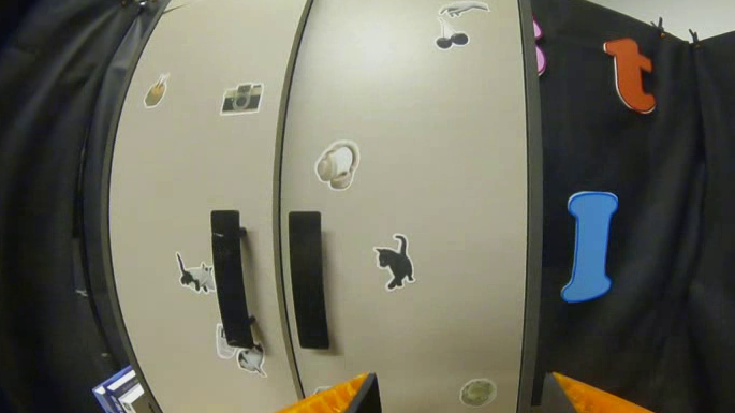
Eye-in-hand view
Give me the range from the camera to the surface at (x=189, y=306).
343 mm.
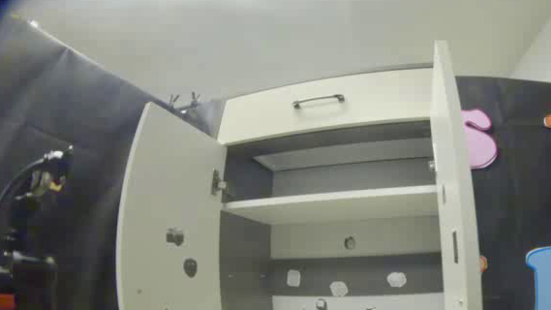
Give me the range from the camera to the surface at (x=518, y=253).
630 mm.
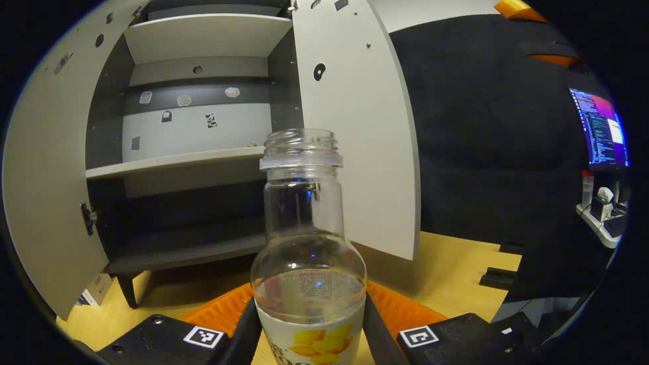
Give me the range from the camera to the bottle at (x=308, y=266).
92 mm.
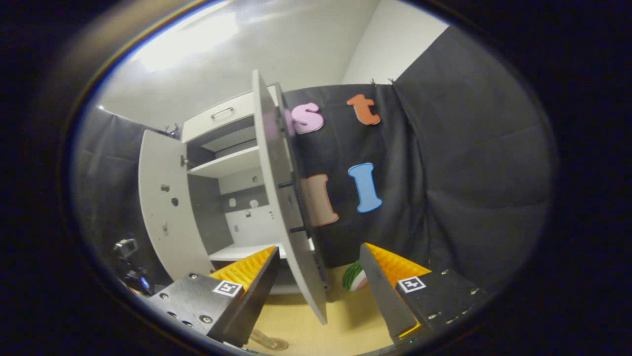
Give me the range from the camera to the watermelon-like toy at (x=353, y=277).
604 mm.
